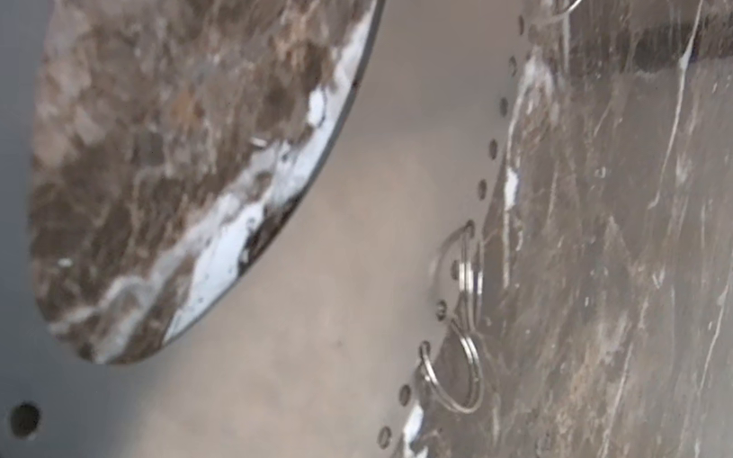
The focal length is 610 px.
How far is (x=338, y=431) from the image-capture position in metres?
0.115

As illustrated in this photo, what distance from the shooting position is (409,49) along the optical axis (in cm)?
13.1

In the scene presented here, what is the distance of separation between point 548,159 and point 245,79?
0.380 feet

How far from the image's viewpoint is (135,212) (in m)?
0.078

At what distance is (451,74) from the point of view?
0.473 ft

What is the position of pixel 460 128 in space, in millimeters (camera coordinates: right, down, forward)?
(19, -20, 148)

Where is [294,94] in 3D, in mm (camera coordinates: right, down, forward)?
(-13, -20, 104)

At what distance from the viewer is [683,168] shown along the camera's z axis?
0.309 meters

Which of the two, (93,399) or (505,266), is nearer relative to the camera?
(93,399)

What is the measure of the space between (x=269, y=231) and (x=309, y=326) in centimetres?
1.9

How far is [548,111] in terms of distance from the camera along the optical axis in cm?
18.7

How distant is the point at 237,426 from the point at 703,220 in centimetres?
31.0

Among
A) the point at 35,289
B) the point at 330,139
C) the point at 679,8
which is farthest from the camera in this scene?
the point at 679,8

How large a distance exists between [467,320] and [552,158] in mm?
58

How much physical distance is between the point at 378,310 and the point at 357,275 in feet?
0.034

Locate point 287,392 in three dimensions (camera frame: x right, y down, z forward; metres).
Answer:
(-0.014, 0.027, 0.103)

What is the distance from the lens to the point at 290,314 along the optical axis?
10.4 centimetres

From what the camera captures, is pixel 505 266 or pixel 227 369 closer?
pixel 227 369

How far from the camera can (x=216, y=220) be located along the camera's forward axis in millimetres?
90

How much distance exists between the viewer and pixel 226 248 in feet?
0.300

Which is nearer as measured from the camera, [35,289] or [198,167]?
[35,289]

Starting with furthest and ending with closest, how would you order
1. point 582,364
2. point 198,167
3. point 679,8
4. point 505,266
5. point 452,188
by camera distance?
point 679,8 > point 582,364 > point 505,266 > point 452,188 > point 198,167

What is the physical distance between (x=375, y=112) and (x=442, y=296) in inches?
1.76
